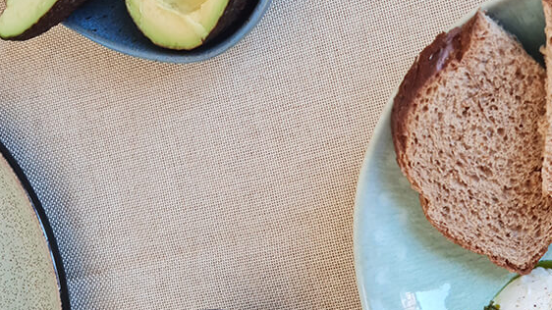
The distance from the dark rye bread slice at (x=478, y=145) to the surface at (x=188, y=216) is 14.6 centimetres.
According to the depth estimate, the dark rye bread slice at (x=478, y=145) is 64.2 centimetres from the camera.
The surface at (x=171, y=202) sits 70.4 centimetres from the camera.
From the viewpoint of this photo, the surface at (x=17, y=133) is 72.4 centimetres away.
